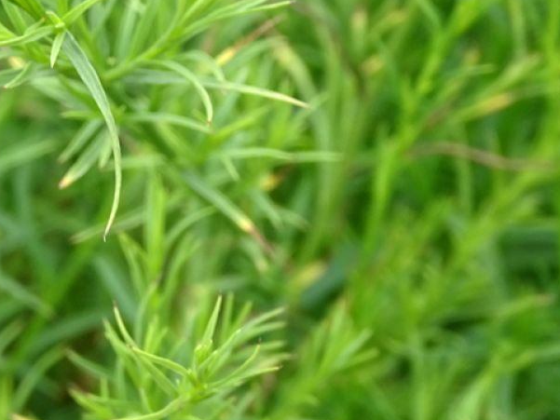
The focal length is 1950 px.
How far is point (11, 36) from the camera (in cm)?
37.0
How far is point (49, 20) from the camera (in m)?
0.377
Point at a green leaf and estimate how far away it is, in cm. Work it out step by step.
Location: (106, 116)
Edge pixels: (68, 33), (106, 237)
Apparent size = sqrt((106 - 68)^2 + (237 - 33)^2) = 208 px
Actual size: about 3.9 cm
Distance = focal length * actual size / apparent size = 1950 * 3.9 / 208 = 36.6 cm
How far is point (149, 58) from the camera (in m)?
0.409
